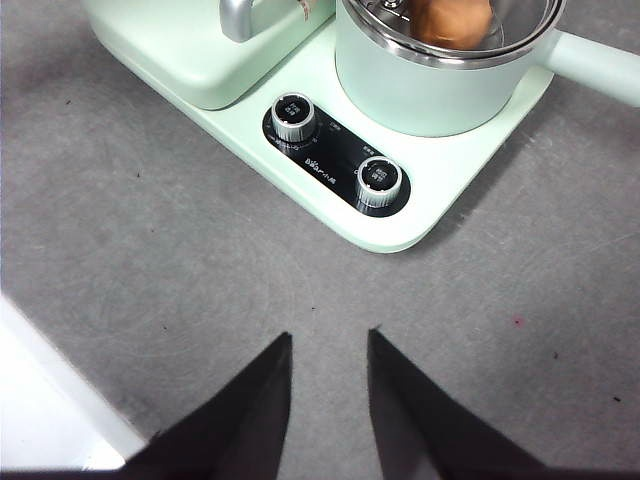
To line up with the orange-brown wrinkled potato, the gripper must shift right.
Projected onto the approach axis, the distance from the fingertips to the orange-brown wrinkled potato comes to 24.0 centimeters.
